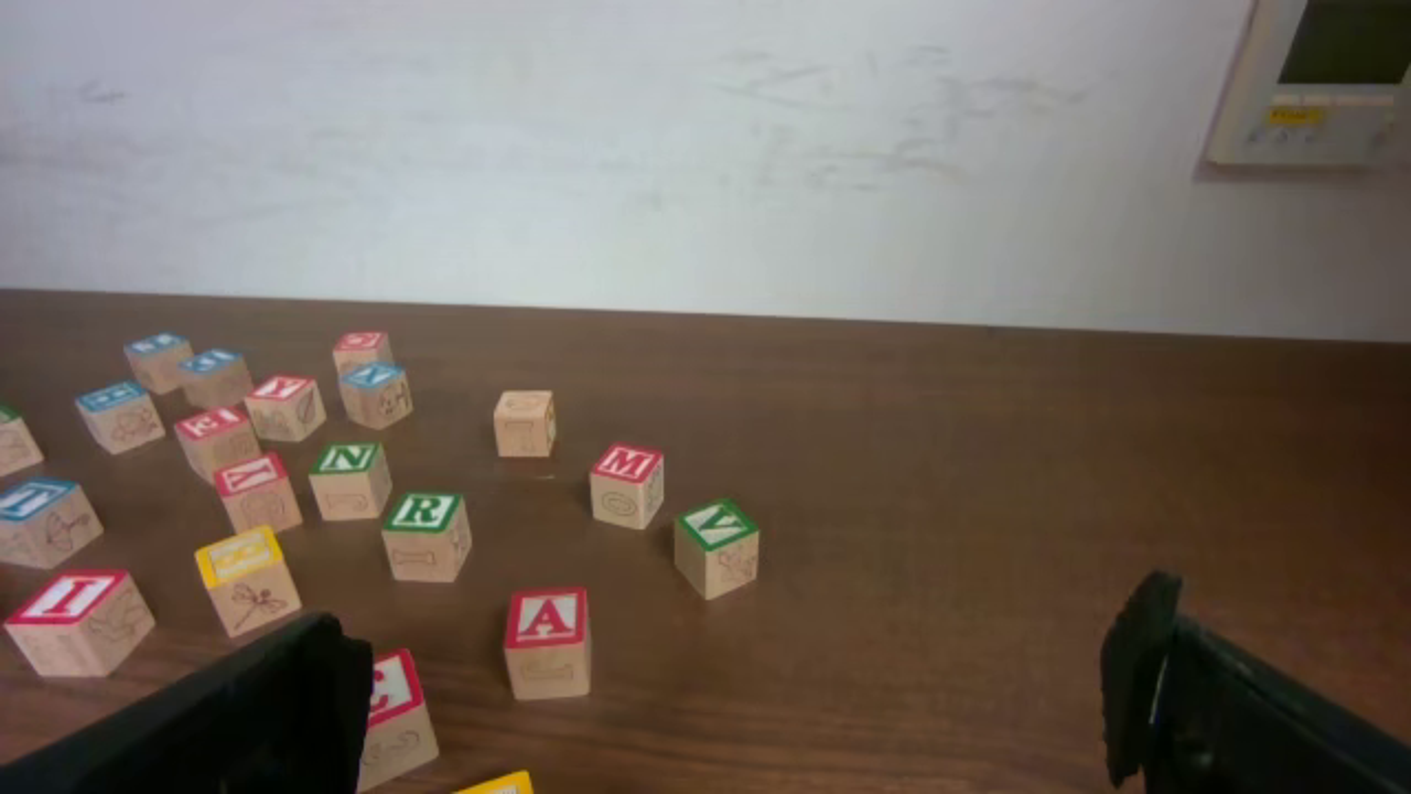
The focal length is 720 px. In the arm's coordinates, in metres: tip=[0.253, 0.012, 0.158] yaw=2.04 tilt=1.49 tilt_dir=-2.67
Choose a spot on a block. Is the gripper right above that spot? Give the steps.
Block: pixel (80, 627)
Where the gripper would land: below the image
Error right in the image ≈ -0.247 m
Error up in the image ≈ 0.133 m
Image right, in the arm's axes = (cos(yaw), sin(yaw)) = (cos(2.04), sin(2.04)) = (-0.452, 0.892)
Image up, in the arm's axes = (-sin(yaw), cos(yaw)) = (-0.892, -0.452)
Move = error right × image right + error up × image up = -0.247 × (-0.452, 0.892) + 0.133 × (-0.892, -0.452) = (-0.007, -0.280) m
New position = tip + move = (0.253, 0.012) + (-0.007, -0.280) = (0.246, -0.268) m
Distance to move = √((-0.007)² + (-0.280)²) = 0.280 m
Lined up (within 0.02 m)? 0.280 ≥ 0.02, so no
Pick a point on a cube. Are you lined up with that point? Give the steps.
Cube: pixel (545, 629)
Where the gripper would land: below the image
Error right in the image ≈ -0.062 m
Error up in the image ≈ 0.134 m
Image right, in the arm's axes = (cos(yaw), sin(yaw)) = (cos(2.04), sin(2.04)) = (-0.452, 0.892)
Image up, in the arm's axes = (-sin(yaw), cos(yaw)) = (-0.892, -0.452)
Move = error right × image right + error up × image up = -0.062 × (-0.452, 0.892) + 0.134 × (-0.892, -0.452) = (-0.092, -0.116) m
New position = tip + move = (0.253, 0.012) + (-0.092, -0.116) = (0.161, -0.104) m
Distance to move = √((-0.092)² + (-0.116)²) = 0.148 m
Lined up (within 0.02 m)? 0.148 ≥ 0.02, so no
